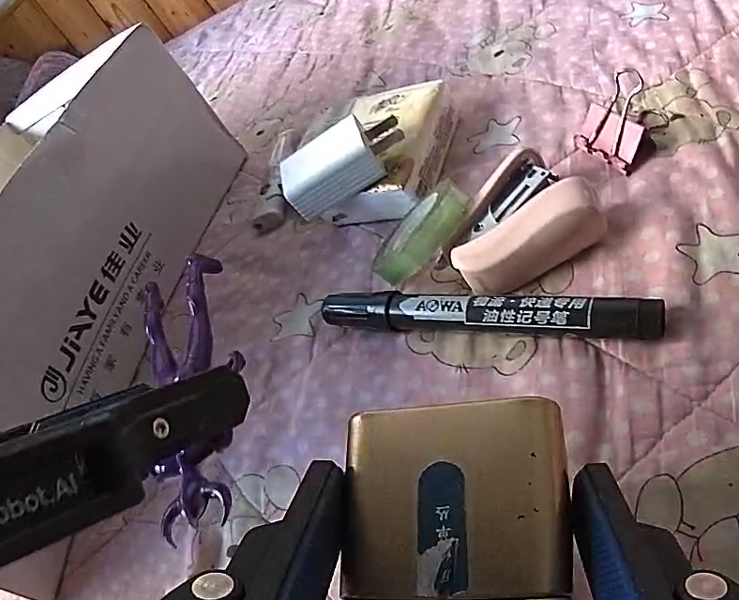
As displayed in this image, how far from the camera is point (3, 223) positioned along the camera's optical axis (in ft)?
0.763

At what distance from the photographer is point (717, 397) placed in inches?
5.85

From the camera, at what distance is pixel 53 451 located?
0.094 m

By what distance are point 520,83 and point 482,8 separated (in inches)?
4.42

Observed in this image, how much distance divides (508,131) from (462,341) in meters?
0.117

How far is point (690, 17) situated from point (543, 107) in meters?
0.111

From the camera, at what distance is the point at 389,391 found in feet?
0.697

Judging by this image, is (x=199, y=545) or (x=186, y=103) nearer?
(x=199, y=545)

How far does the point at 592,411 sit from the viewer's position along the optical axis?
0.548 feet

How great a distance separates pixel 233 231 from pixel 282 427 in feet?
0.484

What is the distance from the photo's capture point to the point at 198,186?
0.344 m

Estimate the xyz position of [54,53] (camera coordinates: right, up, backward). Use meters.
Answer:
(-0.533, 0.403, -0.789)

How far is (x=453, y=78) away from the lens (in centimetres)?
31.9

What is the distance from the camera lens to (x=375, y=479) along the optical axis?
11.3 cm

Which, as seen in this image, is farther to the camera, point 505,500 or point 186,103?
point 186,103

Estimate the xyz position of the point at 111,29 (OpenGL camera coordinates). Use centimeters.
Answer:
(-41.5, 41.7, -76.4)

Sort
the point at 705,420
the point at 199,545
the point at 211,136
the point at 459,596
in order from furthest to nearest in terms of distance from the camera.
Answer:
the point at 211,136
the point at 199,545
the point at 705,420
the point at 459,596
